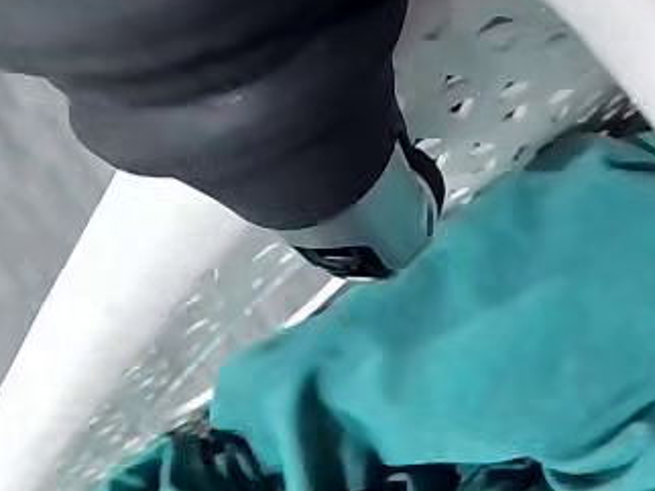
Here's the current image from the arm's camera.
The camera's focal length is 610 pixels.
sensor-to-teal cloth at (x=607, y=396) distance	0.144 m.
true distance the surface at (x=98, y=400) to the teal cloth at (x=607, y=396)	0.121 m.
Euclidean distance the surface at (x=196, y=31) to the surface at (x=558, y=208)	0.114 m.
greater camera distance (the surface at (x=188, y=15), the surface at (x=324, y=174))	The surface at (x=324, y=174).
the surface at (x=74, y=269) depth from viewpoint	0.130 m.
